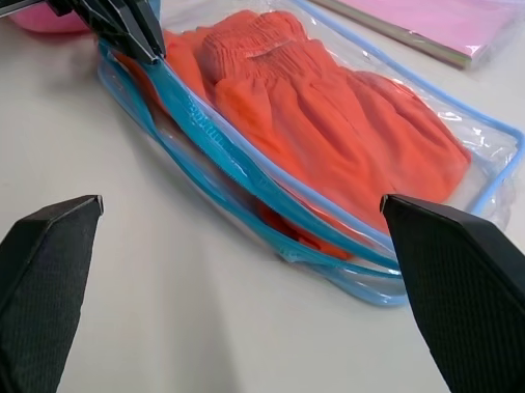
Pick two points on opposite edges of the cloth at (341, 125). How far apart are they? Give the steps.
Physical span ≈ 19.7 cm
Edge pixels: (194, 30), (449, 196)
Span in the image = √((449 - 194)² + (196 - 30)²) = 304 px
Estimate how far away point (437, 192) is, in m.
0.234
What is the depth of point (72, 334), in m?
0.082
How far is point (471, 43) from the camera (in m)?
0.428
